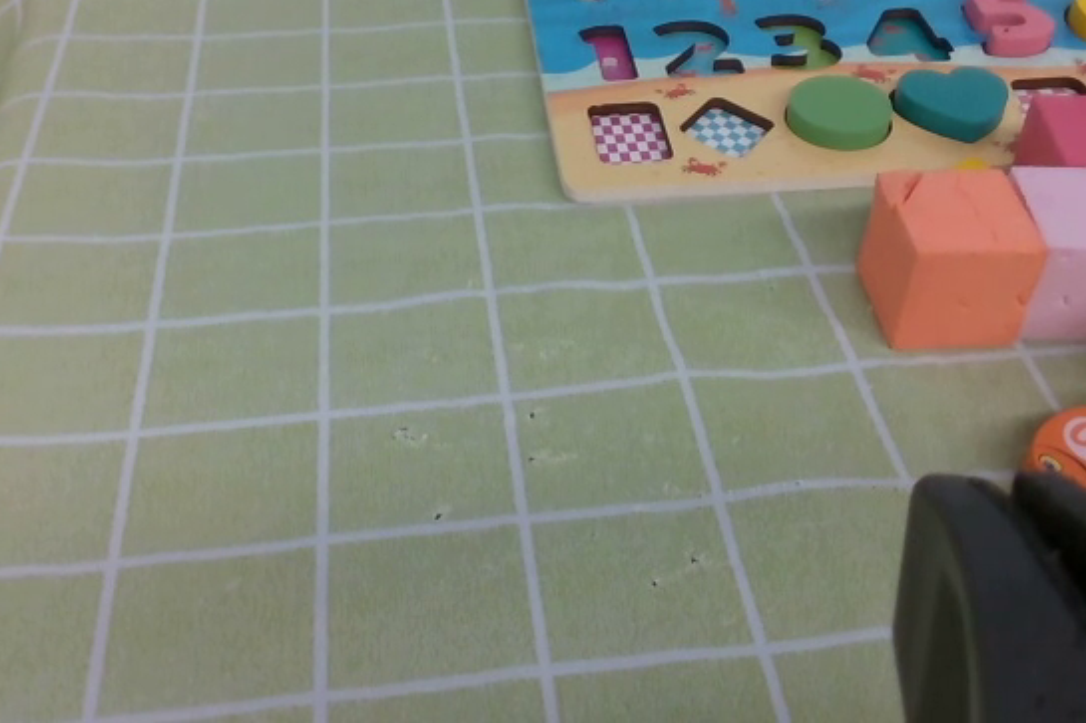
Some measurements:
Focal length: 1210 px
**In this photo, with respect to the orange cube located at [955, 249], does the board located at [680, 40] appear left or right?**
Left.

**which way does the orange cube located at [955, 249] move in the image to get to the board located at [680, 40], up or down?**
Up.

**In terms of distance from the camera, is the orange cube located at [955, 249] closer or farther than the board located at [680, 40]?**
Closer.

**Is the orange cube located at [955, 249] too wide relative to a 0.03 meters gripper opening? (yes/no)**
Yes.

